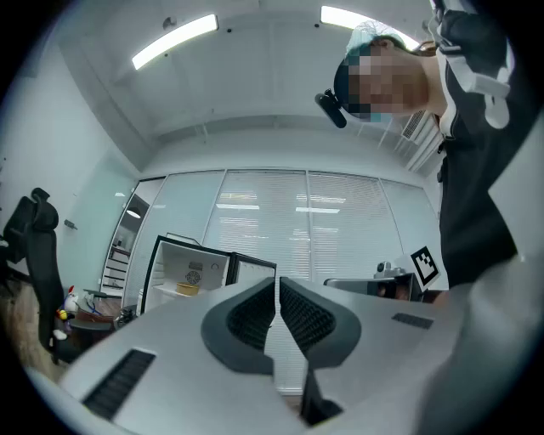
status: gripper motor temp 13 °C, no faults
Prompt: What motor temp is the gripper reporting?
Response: The gripper motor is reporting 13 °C.

Prompt: Tell me how far into the scene the spot at pixel (323,197) sits, measured from the camera. In metres, please. Return JSON.
Response: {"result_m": 1.42}

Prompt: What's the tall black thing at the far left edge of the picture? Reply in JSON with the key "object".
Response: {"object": "office chair"}

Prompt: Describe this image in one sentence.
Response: A fisheye view past a gripper's dark ribbed jaws shows a bright office-like room with a glass partition and blinds, an open box-like appliance, a black chair on the left, and a person with a blurred face leaning in on the right.

Prompt: How far is the point at (187,289) from me, looking through this camera? In metres, please. Return JSON.
Response: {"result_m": 0.53}

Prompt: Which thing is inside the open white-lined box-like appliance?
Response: A small yellowish item is inside it.

